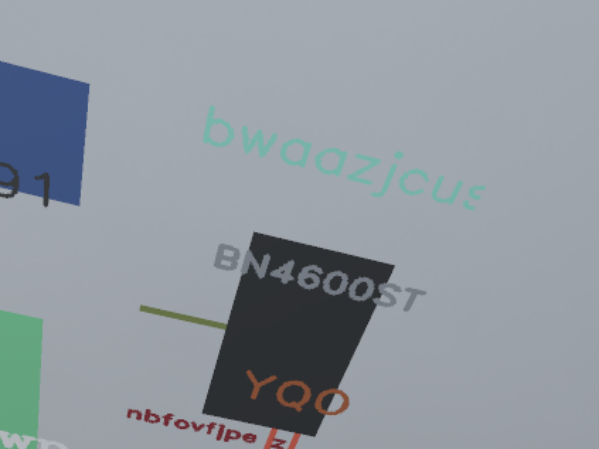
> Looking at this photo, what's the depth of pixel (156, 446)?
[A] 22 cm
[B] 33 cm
[A] 22 cm
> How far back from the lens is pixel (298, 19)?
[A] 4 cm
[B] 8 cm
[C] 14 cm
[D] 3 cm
[C] 14 cm
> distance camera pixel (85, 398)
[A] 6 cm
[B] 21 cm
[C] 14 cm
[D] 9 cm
[B] 21 cm
